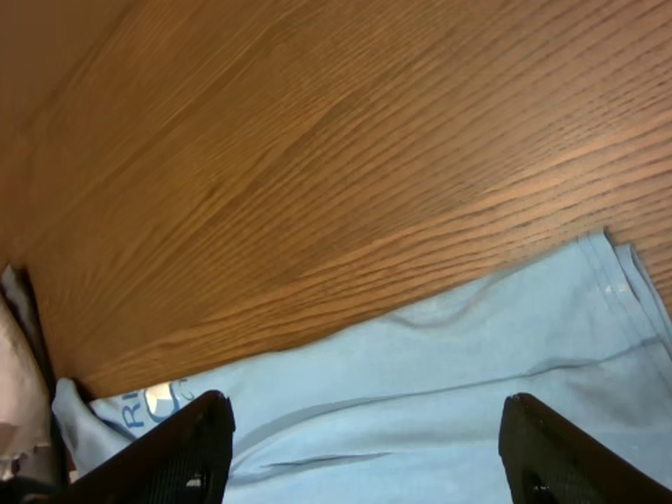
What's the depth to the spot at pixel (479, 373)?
311 mm from the camera.
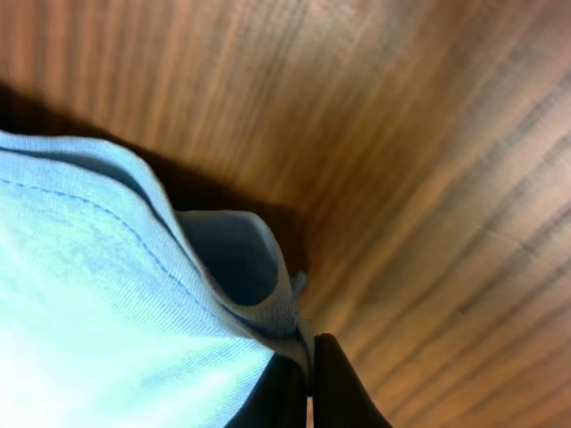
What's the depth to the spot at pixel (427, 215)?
88 mm from the camera.
